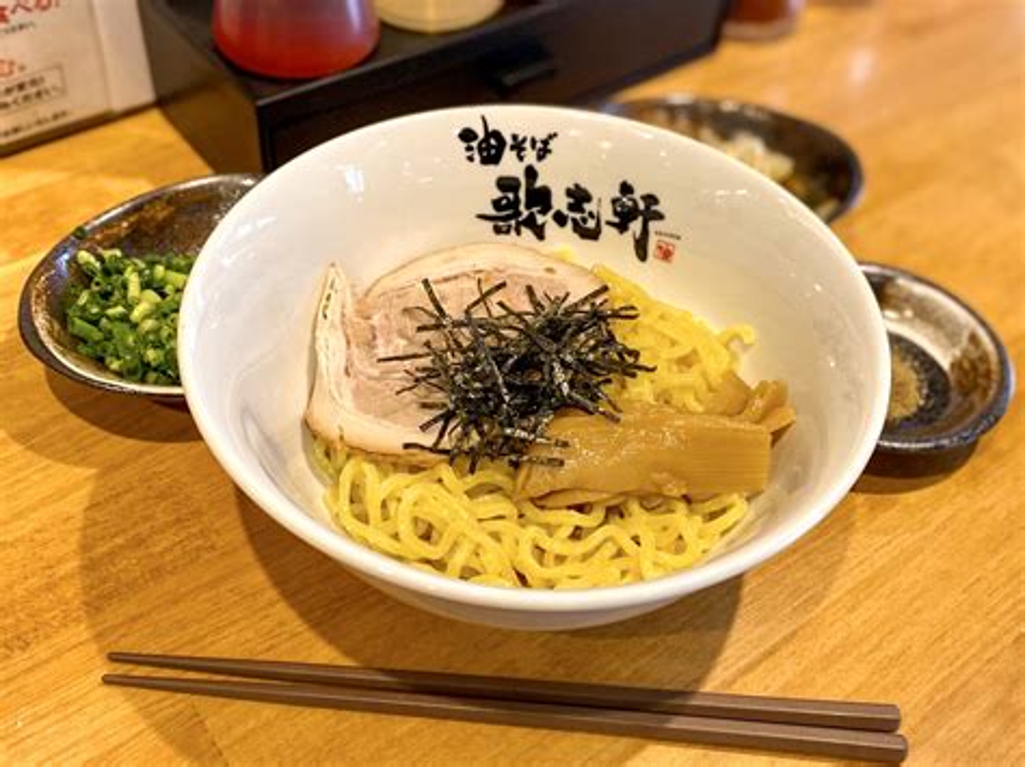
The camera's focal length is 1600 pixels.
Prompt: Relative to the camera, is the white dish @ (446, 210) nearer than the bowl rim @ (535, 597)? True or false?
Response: false

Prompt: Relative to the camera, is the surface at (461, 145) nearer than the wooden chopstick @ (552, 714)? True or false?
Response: false

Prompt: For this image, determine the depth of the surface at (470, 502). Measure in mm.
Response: about 469 mm

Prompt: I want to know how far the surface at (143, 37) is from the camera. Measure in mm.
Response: about 629 mm

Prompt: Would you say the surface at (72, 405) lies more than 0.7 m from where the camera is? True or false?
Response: false

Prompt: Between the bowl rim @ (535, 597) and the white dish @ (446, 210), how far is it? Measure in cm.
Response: about 17.5 cm

